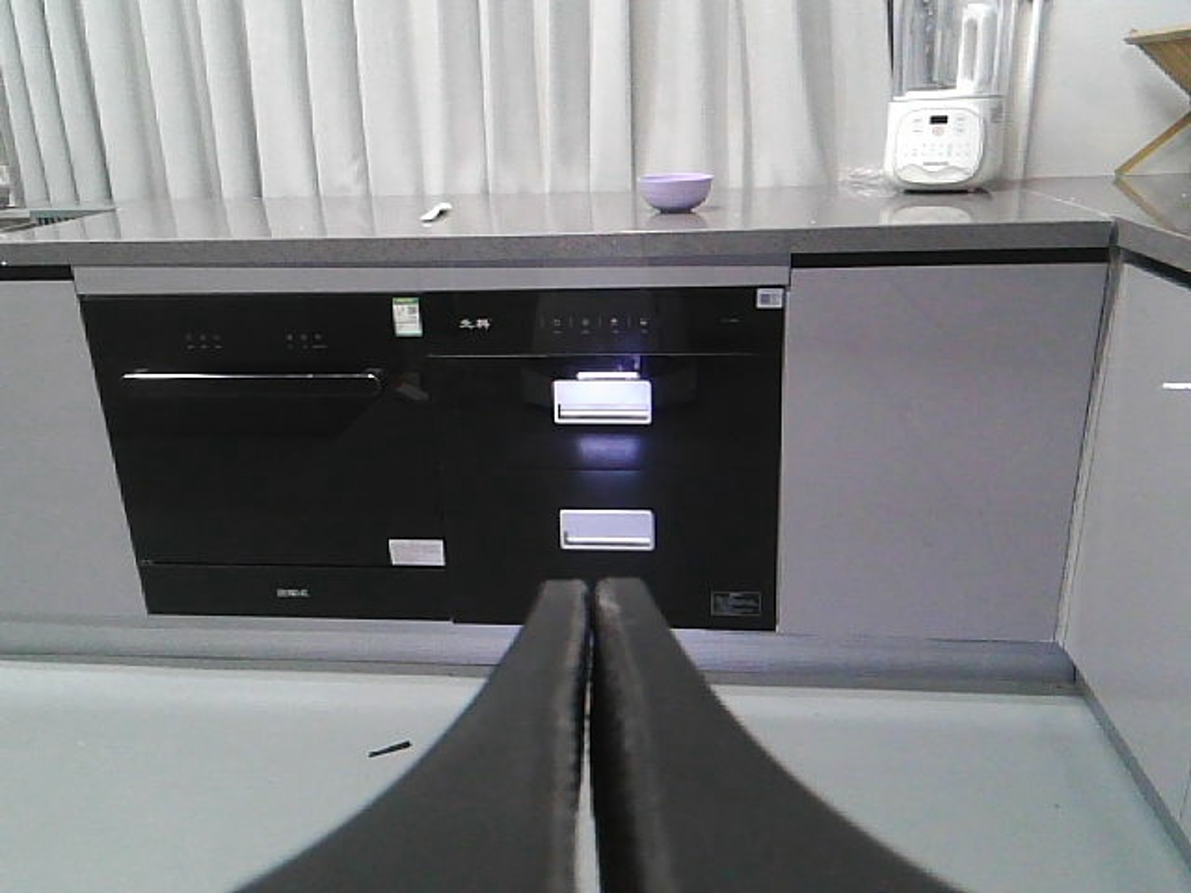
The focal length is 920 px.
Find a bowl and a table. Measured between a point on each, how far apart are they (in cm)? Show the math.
Bowl: pixel (674, 188), depth ≈ 154.5 cm
Table: pixel (894, 227), depth ≈ 135.0 cm
Gap in the image plane ≈ 32.2 cm
Depth gap = 154.5 - 135.0 = 19.5 cm
Straight-line distance = √(gap in the image plane² + depth gap²) = √(32.2² + 19.5²) = 37.6 cm
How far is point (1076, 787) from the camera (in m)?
1.373
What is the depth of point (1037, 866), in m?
1.238
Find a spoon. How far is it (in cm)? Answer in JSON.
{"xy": [438, 213], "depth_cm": 168.2}
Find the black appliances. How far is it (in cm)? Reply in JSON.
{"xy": [261, 466], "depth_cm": 161.5}
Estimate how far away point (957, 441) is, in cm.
145.9
